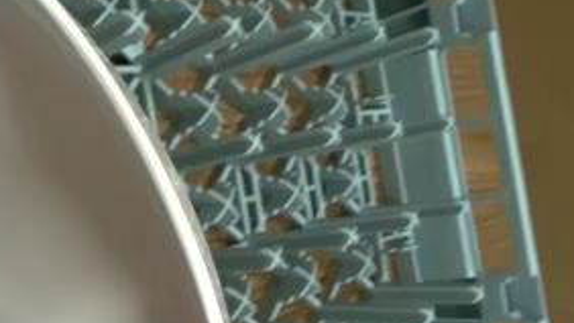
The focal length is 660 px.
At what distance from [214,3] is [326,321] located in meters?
0.204

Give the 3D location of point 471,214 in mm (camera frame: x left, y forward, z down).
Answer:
(-122, 451, 36)

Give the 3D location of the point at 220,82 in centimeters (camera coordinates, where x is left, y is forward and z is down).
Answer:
(3.9, 38.1, -4.5)

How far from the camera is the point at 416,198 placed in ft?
1.547

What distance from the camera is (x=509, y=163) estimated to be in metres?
0.428

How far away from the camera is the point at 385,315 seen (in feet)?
1.309

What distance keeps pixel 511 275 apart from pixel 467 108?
112 millimetres

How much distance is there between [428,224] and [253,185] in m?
0.145

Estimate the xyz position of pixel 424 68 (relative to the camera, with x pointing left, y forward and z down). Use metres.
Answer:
(-0.092, 0.461, -0.063)

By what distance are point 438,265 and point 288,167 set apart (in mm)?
138

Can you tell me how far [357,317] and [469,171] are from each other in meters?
0.127

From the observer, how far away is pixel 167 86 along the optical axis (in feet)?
1.175

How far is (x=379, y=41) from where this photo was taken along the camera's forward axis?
427mm

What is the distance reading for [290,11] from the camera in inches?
16.80

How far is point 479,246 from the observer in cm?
45.0

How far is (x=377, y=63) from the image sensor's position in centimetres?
43.2

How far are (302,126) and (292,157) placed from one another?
2.6 centimetres

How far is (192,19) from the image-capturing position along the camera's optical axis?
352 mm

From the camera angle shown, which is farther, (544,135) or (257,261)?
(544,135)
